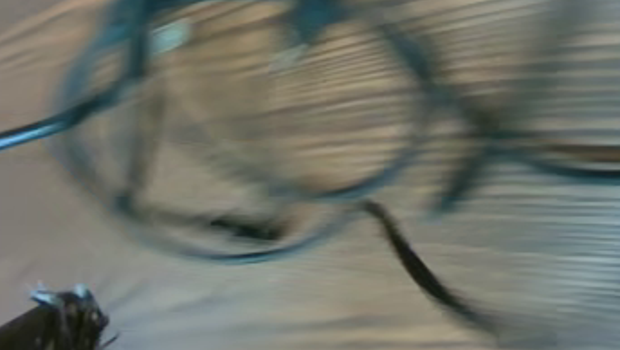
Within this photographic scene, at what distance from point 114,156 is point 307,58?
155 millimetres

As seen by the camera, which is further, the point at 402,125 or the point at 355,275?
the point at 355,275

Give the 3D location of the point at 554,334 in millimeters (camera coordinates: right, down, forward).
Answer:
(78, 51, 185)

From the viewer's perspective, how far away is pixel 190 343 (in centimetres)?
34.9

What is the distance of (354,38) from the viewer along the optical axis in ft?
0.617

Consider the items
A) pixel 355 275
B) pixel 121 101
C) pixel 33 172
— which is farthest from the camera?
pixel 33 172

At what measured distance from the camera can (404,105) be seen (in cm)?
18.6

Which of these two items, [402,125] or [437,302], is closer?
[402,125]

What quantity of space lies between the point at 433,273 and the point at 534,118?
7.3 centimetres

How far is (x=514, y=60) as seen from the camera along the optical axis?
0.510ft

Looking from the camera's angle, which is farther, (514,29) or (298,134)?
(298,134)

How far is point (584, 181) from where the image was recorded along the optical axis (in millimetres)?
157

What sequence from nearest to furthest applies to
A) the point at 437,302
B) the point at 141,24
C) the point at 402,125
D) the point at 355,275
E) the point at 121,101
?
the point at 402,125 → the point at 437,302 → the point at 355,275 → the point at 141,24 → the point at 121,101

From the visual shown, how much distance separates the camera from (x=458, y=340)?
21.3 centimetres

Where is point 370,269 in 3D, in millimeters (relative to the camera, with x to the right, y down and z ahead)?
(24, 36, 228)

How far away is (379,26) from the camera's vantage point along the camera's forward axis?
180 mm

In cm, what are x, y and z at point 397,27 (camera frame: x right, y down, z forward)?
(2.7, -4.5, 17.6)

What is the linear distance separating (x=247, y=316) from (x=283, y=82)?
0.132m

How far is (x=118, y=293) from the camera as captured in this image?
384 mm

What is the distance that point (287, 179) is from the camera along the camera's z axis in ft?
0.780

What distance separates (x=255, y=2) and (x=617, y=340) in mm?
163

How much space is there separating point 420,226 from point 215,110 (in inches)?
4.01

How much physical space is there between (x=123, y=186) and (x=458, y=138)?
0.208 meters
